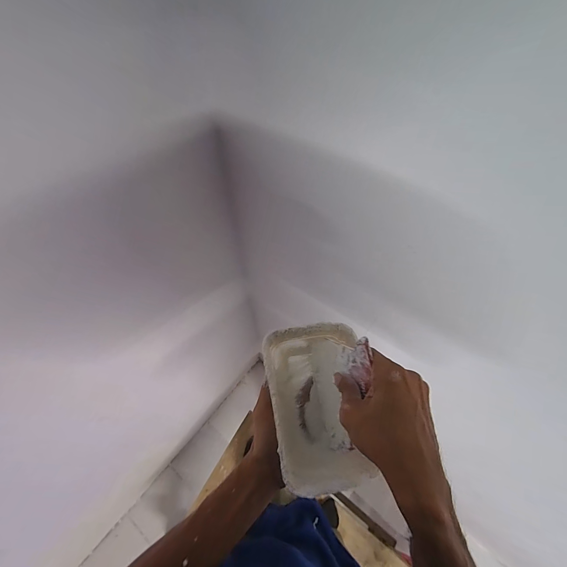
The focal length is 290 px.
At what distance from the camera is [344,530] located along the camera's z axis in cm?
109.6

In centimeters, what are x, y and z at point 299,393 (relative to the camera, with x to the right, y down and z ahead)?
(1.9, 13.9, 36.0)

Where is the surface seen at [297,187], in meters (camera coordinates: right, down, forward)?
(0.032, -0.217, 0.648)

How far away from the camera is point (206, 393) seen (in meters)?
1.25

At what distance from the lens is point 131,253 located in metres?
0.45

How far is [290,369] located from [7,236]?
1.049 feet

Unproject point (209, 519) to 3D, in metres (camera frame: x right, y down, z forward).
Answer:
(-0.081, 0.260, 0.316)

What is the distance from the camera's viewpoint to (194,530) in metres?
0.31

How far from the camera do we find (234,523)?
0.32 meters

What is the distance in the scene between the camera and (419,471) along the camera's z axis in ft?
0.72

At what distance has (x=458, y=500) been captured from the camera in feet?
6.09

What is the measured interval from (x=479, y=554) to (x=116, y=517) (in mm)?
2042

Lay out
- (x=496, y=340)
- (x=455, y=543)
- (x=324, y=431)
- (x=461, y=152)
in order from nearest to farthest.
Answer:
(x=455, y=543) → (x=324, y=431) → (x=461, y=152) → (x=496, y=340)

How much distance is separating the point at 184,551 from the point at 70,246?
36.1 centimetres

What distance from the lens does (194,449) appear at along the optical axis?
165.9cm

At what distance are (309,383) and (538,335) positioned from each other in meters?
1.73

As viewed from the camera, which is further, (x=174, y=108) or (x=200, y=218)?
(x=200, y=218)

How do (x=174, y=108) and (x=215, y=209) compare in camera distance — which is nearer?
(x=174, y=108)

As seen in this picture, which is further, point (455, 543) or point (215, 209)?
point (215, 209)

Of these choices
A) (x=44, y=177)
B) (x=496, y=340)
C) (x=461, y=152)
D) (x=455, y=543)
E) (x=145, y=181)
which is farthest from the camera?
(x=496, y=340)

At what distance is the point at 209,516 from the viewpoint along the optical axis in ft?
1.04

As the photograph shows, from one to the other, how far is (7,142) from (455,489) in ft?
8.52

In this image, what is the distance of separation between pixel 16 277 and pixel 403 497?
1.352ft
